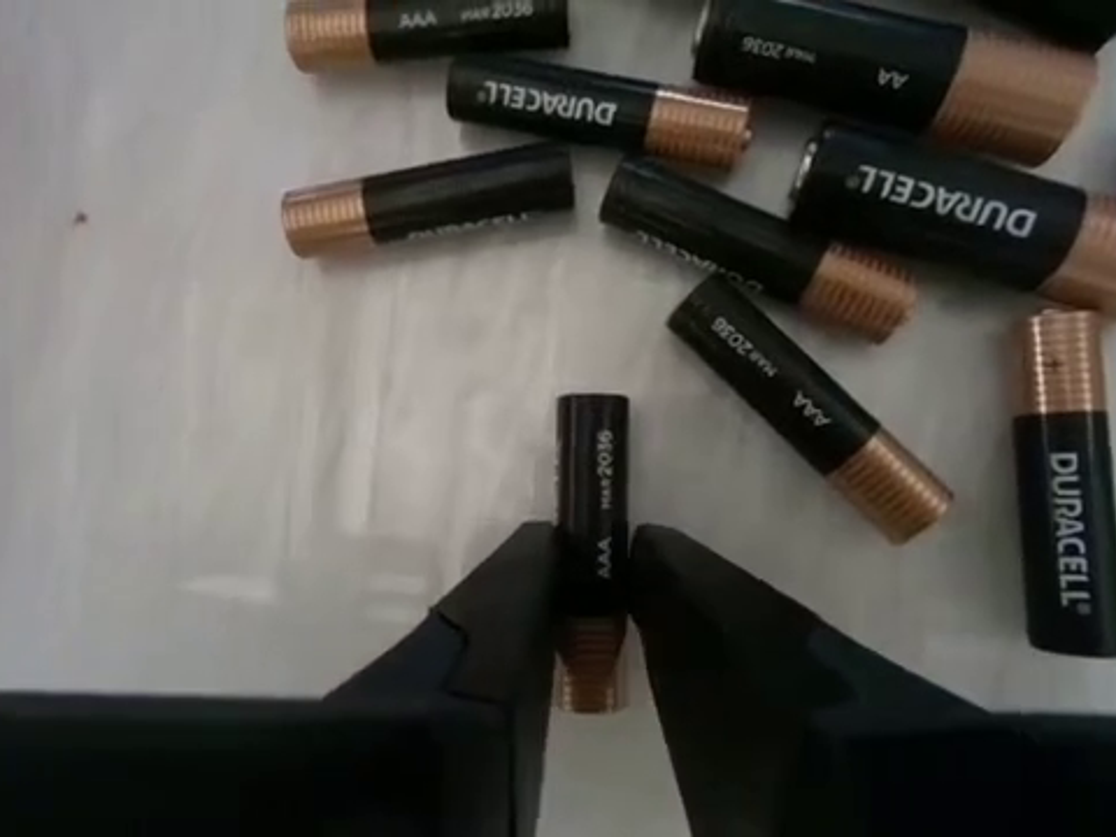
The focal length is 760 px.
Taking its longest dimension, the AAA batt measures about 1.5 inches.
